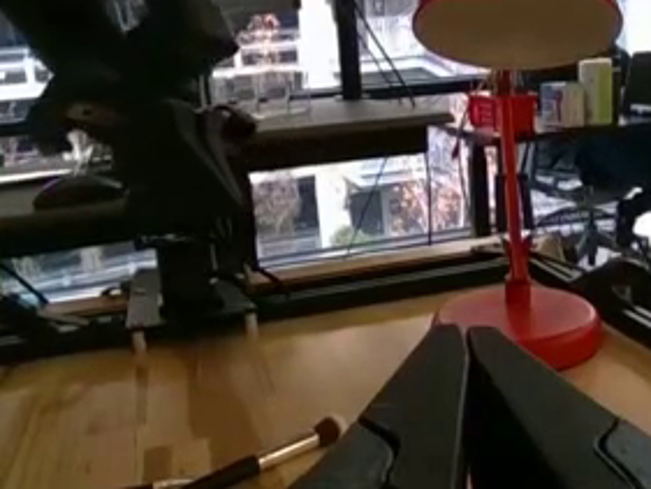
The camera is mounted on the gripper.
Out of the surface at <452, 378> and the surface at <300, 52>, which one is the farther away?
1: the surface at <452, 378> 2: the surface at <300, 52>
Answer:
2
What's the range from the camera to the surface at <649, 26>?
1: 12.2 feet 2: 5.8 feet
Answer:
1
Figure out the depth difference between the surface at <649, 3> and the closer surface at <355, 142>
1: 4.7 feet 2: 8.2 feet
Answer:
2
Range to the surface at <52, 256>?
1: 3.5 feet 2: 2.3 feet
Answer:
1
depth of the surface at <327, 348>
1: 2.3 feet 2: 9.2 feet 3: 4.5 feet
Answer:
1
